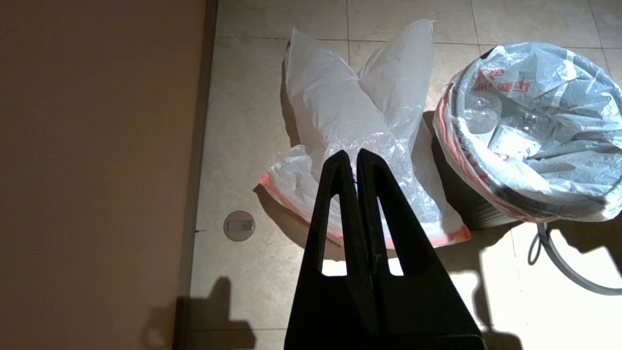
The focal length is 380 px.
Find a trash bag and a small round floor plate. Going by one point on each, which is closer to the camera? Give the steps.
Trash bag: pixel (535, 125), depth: about 66.2 cm
Small round floor plate: pixel (239, 227), depth: about 76.3 cm
Comparison: 66.2 < 76.3
Answer: trash bag
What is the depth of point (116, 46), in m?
0.425
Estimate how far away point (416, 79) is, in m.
0.690
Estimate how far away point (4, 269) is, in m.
0.266
